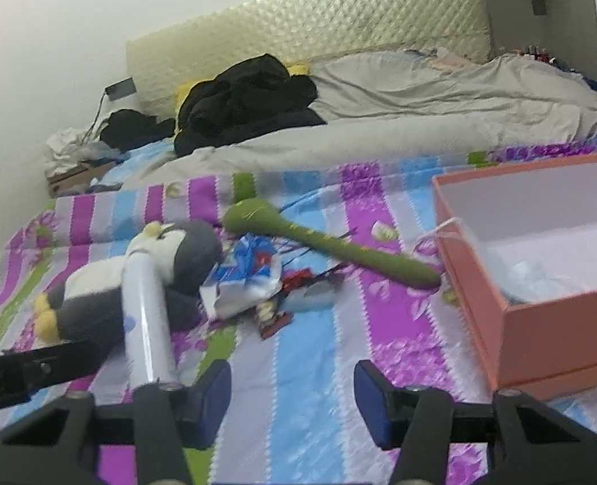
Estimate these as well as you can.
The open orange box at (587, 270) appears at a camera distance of 18.9 inches.
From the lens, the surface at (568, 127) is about 31.1 inches away.
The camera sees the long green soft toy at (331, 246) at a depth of 25.6 inches.
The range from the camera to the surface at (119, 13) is 73.3 inches.
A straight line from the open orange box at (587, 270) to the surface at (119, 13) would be 90.4 inches long.
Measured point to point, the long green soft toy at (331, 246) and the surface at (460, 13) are 71.3 inches apart.
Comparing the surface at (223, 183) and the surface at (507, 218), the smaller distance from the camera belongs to the surface at (507, 218).
